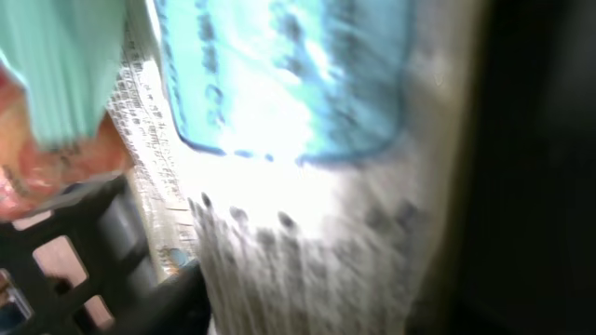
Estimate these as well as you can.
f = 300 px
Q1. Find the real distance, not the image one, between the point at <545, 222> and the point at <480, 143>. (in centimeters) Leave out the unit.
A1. 2.8

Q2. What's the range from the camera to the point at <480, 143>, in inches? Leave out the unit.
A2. 3.1

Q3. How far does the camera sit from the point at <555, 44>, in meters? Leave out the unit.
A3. 0.065

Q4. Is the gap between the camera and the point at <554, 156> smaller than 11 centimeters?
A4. Yes

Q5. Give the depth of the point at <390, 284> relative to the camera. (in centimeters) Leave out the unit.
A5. 5.8

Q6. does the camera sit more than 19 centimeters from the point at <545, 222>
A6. No

